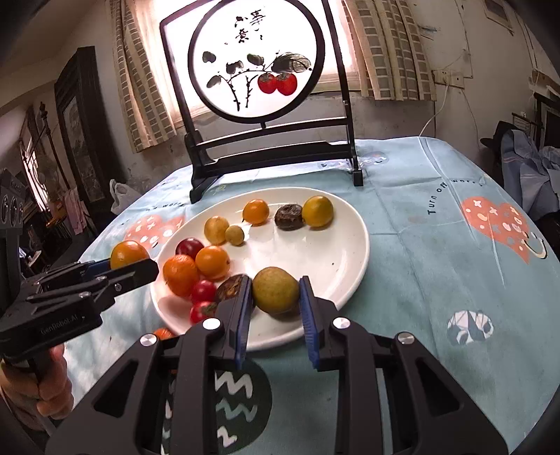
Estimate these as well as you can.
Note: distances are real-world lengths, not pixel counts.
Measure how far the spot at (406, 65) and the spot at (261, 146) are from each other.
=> They're about 81.4 centimetres apart.
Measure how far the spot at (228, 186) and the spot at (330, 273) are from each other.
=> They're about 32.7 centimetres apart.
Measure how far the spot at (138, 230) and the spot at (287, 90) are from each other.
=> They're about 40.0 centimetres apart.
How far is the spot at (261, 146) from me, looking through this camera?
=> Close to 106.7 centimetres.
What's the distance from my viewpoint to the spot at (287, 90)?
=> The camera is 33.8 centimetres from the spot at (287, 90).
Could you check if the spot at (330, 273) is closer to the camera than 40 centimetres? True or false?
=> True
